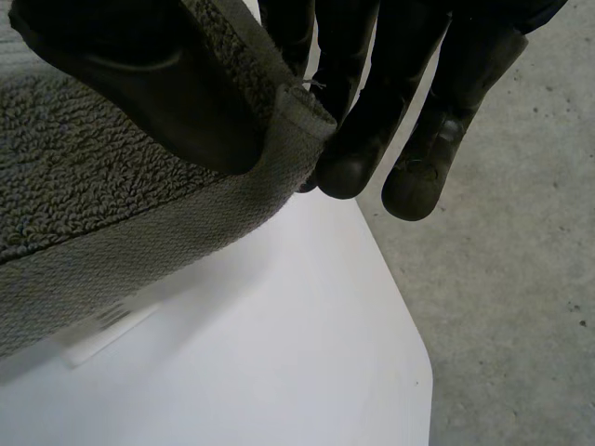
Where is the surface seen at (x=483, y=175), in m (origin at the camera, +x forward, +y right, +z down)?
(0.498, 0.259, -0.061)

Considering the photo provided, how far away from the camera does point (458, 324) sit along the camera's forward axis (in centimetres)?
55.1

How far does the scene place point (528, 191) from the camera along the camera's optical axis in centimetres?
48.2

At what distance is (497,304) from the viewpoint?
1.718ft

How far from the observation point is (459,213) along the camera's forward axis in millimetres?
519

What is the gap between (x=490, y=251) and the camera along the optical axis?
20.22 inches

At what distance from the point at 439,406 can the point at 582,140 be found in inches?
17.36

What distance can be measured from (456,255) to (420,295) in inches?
3.31

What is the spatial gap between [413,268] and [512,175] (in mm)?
188

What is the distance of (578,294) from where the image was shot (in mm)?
482

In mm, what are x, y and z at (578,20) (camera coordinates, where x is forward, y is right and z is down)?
(428, 334, -234)

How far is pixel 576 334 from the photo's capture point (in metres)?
0.493

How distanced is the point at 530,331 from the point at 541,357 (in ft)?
0.135

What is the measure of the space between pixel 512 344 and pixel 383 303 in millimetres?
207

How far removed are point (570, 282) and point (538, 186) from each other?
13.6cm

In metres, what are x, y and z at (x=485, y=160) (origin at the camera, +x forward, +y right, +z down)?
(0.493, 0.259, -0.081)

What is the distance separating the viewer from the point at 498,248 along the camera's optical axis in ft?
1.671

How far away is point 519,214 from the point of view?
491 mm
